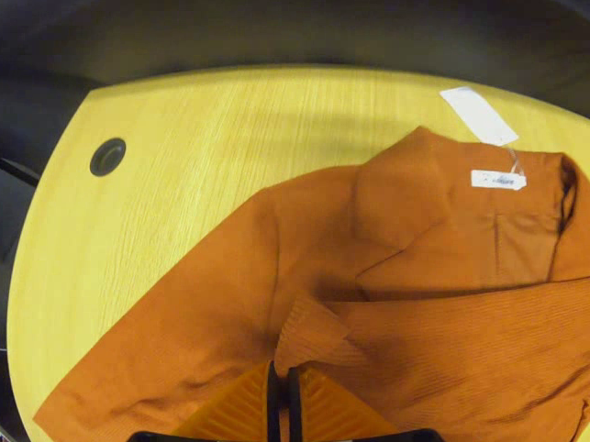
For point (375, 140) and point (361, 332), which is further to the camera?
point (375, 140)

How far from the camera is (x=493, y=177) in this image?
201 mm

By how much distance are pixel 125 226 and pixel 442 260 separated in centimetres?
25.3

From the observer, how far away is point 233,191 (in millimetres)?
226

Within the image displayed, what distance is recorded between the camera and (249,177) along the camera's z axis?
0.23 metres

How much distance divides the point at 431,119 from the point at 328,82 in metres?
0.11

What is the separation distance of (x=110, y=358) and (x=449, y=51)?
17.59 inches

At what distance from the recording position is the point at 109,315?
197 millimetres

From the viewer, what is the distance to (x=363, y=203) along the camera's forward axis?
0.658 ft

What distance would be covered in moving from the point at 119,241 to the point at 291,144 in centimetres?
17.4

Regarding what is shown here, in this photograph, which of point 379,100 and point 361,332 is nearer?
point 361,332

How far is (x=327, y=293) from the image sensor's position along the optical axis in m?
0.18

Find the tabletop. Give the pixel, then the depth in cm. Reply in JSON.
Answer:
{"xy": [172, 160], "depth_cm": 24.4}

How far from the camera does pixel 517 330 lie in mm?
150

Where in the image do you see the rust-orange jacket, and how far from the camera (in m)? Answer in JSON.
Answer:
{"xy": [446, 298], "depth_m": 0.169}

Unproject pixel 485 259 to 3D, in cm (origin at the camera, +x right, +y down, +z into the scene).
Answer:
(13.9, 3.0, 18.0)

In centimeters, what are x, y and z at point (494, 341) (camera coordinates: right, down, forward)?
(13.6, 9.0, 14.9)

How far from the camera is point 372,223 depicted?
19.6 centimetres

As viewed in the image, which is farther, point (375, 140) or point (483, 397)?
point (375, 140)
